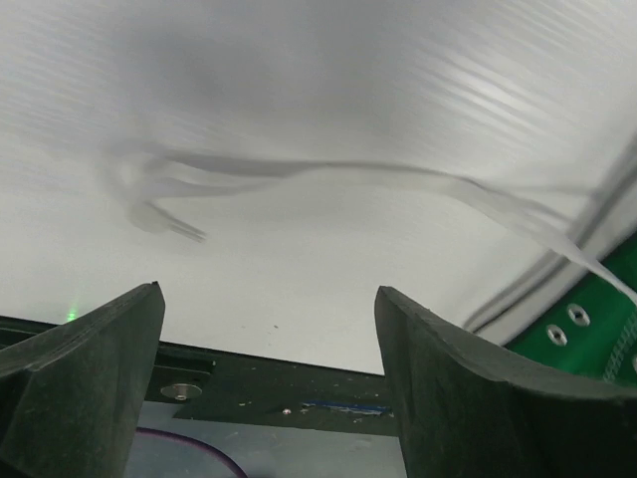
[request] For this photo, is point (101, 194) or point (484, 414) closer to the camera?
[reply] point (484, 414)
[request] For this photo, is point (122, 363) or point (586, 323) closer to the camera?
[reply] point (122, 363)
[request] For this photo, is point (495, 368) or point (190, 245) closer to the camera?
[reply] point (495, 368)
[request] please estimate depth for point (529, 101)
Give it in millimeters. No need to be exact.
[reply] approximately 152 mm
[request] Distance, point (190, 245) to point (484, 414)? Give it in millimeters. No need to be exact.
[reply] approximately 155 mm
